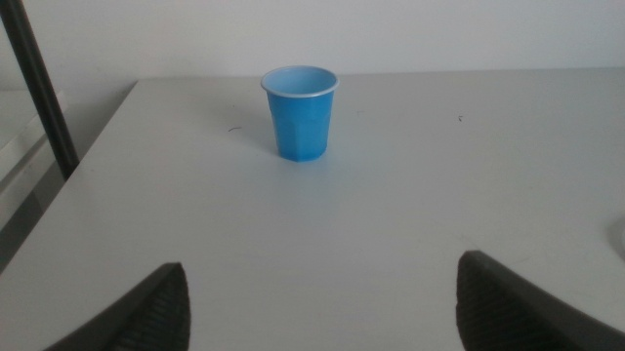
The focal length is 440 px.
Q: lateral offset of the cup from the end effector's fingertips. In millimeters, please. left 15 mm
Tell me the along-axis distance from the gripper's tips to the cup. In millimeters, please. 350 mm
